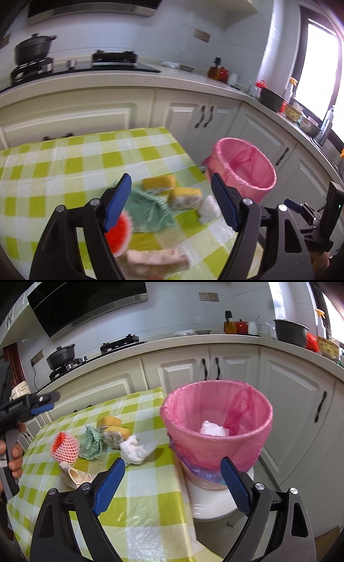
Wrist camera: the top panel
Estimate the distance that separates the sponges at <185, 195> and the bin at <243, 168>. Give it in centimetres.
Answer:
35.4 cm
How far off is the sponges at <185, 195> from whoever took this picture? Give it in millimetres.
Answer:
243 mm
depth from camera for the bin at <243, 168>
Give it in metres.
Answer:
0.478 m
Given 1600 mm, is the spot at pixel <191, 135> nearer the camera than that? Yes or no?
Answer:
yes
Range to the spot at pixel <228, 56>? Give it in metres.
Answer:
0.946 m
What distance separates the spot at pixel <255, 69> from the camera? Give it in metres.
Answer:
0.772 m
